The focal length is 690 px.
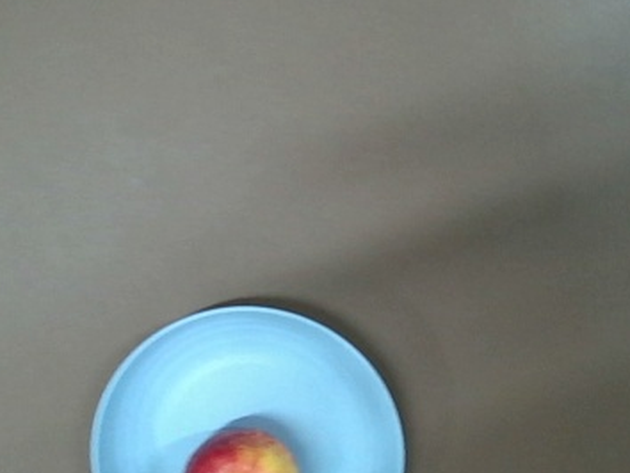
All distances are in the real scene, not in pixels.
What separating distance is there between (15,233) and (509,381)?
34.0 centimetres

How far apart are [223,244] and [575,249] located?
228 mm

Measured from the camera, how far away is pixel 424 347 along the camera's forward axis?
0.455 metres

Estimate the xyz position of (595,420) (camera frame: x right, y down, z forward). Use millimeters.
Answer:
(187, 124, 462)

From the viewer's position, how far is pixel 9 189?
1.449 feet

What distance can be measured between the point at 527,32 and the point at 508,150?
0.073 m

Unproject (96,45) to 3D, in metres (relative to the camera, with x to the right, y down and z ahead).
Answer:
(-0.138, -0.120, 0.434)

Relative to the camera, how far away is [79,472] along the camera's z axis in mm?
460

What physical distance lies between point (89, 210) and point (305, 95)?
0.517ft

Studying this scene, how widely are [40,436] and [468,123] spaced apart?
35.2 cm

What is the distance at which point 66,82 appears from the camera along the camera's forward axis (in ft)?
1.431

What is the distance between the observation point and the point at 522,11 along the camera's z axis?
43.7cm

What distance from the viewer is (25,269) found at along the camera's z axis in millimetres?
447

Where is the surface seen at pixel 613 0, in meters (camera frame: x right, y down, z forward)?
(0.184, -0.145, 0.437)

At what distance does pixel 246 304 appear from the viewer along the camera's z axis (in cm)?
45.1

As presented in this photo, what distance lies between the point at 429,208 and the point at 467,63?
94 millimetres

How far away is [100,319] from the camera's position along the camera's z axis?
450 mm

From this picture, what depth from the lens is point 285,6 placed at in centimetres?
43.4
